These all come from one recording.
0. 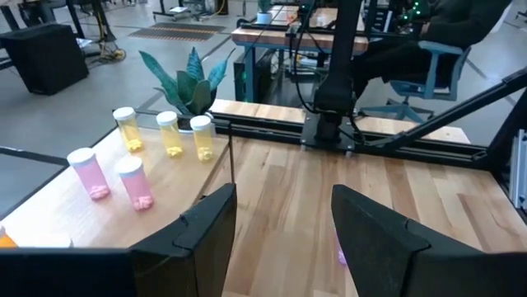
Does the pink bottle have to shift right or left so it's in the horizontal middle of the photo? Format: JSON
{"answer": "right"}
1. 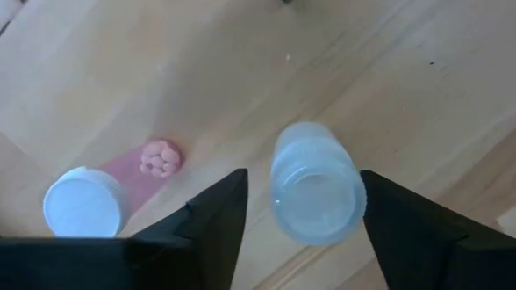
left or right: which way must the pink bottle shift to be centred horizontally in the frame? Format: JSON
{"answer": "right"}
